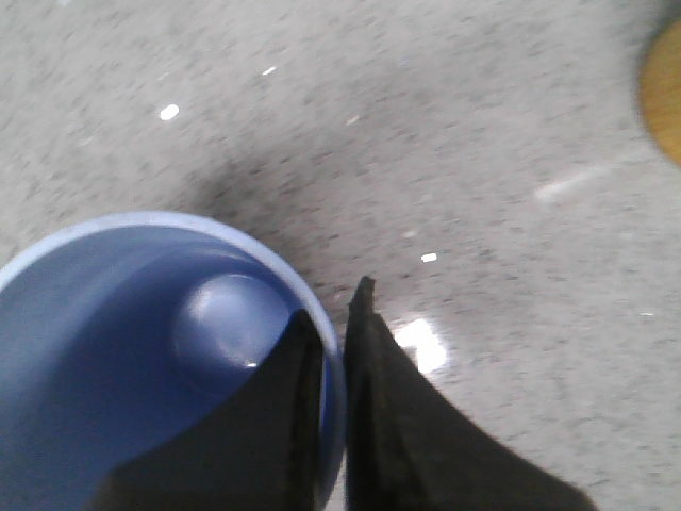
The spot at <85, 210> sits 22.4 centimeters from the camera.
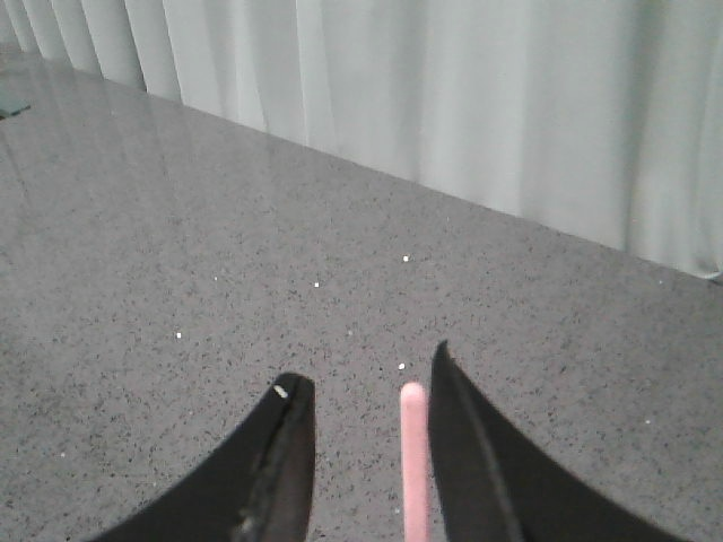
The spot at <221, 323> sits 49.1 centimeters from the camera.
